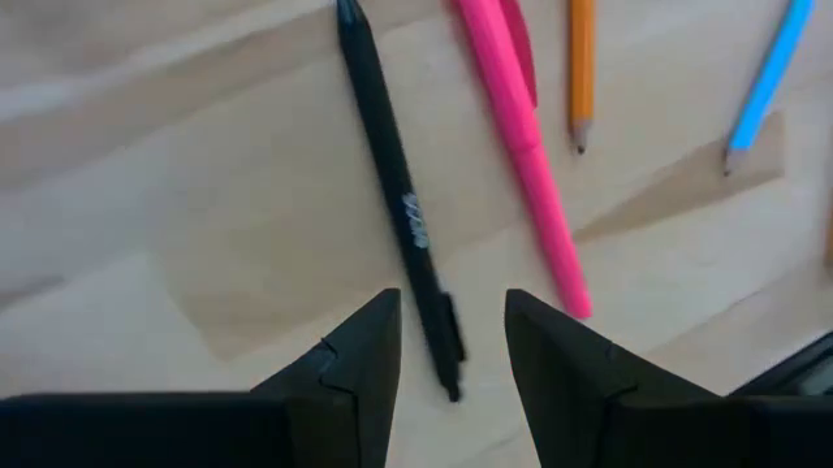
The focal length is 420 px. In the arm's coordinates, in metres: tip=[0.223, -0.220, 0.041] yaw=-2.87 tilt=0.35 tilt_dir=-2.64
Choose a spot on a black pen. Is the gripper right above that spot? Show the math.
Black pen: at (397, 208)
Going straight down, the gripper lands at: (411, 264)
Gap right in the picture: about -0.004 m
Gap up in the picture: about 0.020 m
Picture right, in the arm's axes = (cos(yaw), sin(yaw)) = (cos(-2.87), sin(-2.87)) = (-0.963, -0.268)
Picture up, in the arm's axes = (-sin(yaw), cos(yaw)) = (0.268, -0.963)
Move = gap right * picture right + gap up * picture up = -0.004 * (-0.963, -0.268) + 0.020 * (0.268, -0.963) = (0.009, -0.018) m
Goal = tip + move = (0.223, -0.220) + (0.009, -0.018) = (0.232, -0.238) m
Distance to move = sqrt(0.009^2 + (-0.018)^2) = 0.02012 m
Lined up (within 0.02 m)? 0.02012 >= 0.02, so no
